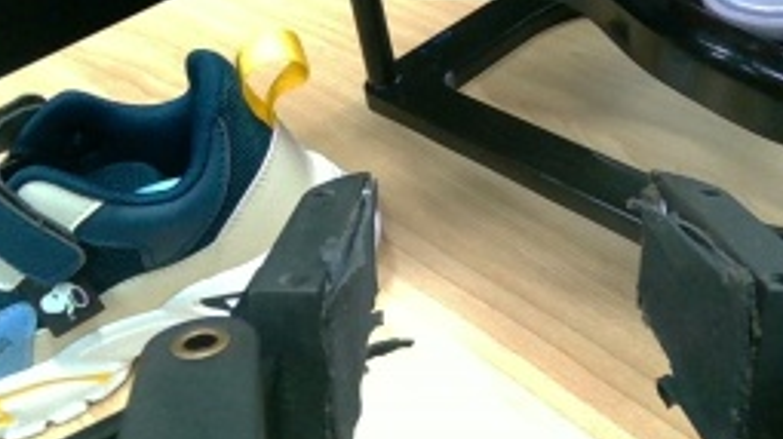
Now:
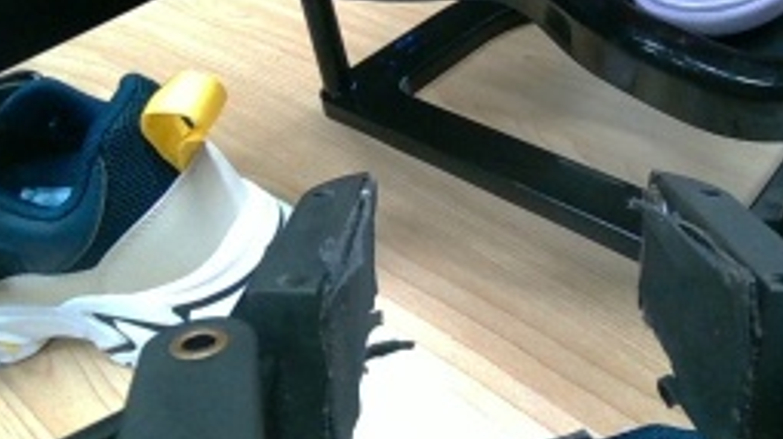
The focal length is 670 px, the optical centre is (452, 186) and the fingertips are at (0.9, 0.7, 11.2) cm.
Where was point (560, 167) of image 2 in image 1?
[606, 168]
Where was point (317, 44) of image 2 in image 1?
[363, 36]
